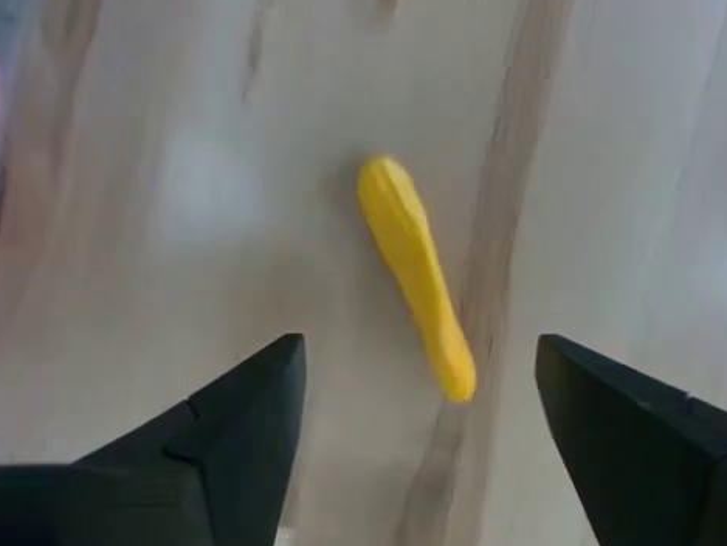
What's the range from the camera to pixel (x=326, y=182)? 13.1 centimetres
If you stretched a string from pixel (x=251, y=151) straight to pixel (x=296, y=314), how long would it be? 4.3 centimetres
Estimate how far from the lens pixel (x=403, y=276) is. 13.1 centimetres
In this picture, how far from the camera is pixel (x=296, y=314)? 13.6 centimetres
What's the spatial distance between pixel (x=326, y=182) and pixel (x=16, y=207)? 7.5 centimetres
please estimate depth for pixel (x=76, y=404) 13.5 centimetres
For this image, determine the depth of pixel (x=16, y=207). 12.6 centimetres
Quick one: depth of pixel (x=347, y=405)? 14.1 centimetres
